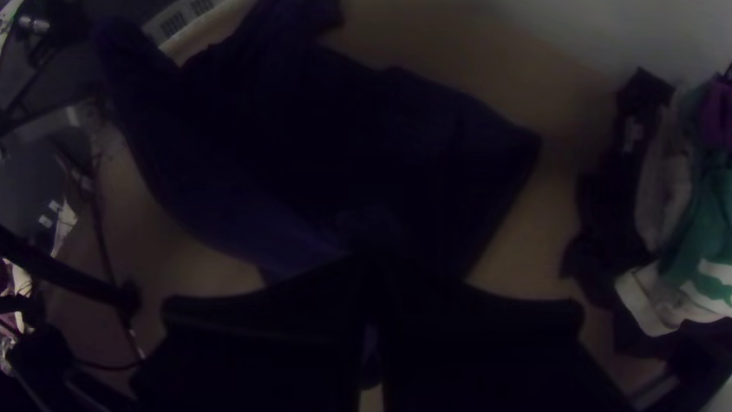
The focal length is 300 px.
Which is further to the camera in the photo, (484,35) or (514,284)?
(484,35)

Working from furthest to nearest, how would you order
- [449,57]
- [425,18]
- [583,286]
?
[425,18] → [449,57] → [583,286]

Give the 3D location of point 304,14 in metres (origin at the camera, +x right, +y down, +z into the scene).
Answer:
(-0.118, -0.353, 0.463)

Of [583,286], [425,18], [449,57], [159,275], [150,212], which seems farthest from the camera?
[425,18]

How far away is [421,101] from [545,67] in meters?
0.252

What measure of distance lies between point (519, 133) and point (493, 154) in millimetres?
83

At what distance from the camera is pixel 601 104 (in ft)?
1.060

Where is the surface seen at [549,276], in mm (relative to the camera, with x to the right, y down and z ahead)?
(176, 72, 244)

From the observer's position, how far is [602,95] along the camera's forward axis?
1.083 feet

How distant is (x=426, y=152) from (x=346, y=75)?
6.40 inches

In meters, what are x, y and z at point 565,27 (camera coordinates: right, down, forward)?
(0.413, -0.359, 0.427)

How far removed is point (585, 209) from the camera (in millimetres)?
265

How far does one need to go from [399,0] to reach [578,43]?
392mm

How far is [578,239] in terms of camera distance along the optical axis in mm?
251

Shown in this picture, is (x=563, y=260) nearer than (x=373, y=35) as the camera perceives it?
Yes

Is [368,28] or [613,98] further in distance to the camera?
[368,28]

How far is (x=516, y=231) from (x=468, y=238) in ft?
0.231

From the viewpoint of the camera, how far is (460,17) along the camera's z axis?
44.6cm

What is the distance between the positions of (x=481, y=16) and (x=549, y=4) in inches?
6.59

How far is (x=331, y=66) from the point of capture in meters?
0.364

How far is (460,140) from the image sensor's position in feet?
0.895

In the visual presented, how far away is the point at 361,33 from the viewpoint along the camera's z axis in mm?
451

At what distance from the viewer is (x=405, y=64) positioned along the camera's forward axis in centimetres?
39.5
